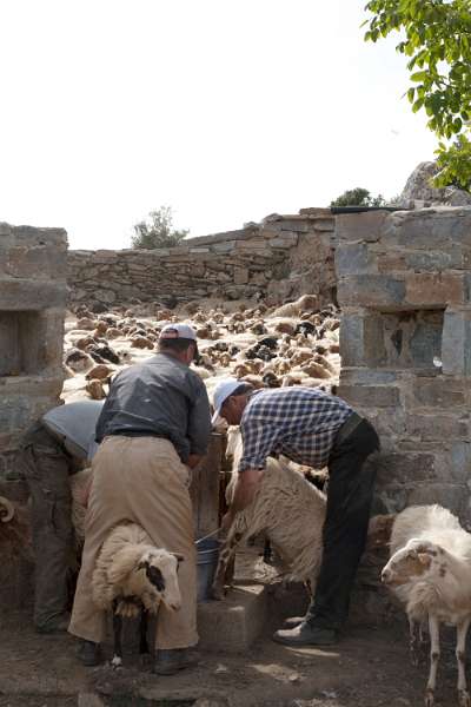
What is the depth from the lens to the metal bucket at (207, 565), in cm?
567.2
